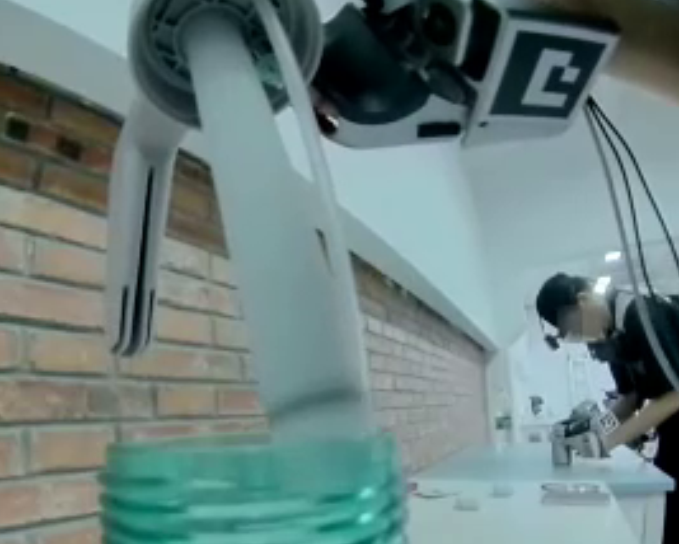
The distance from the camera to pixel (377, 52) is 19.0cm.
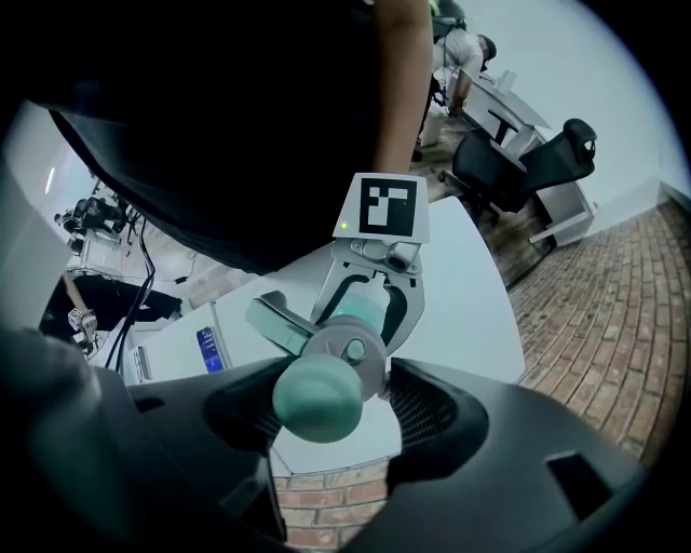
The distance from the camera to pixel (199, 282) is 130.1cm.
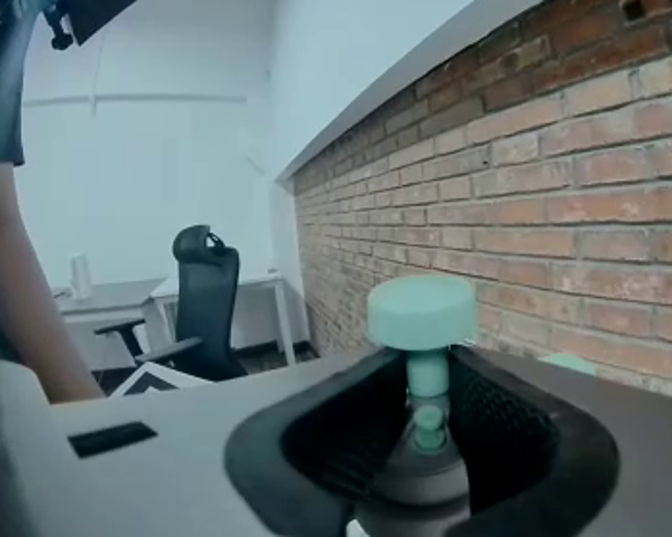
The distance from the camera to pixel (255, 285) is 199.8cm.
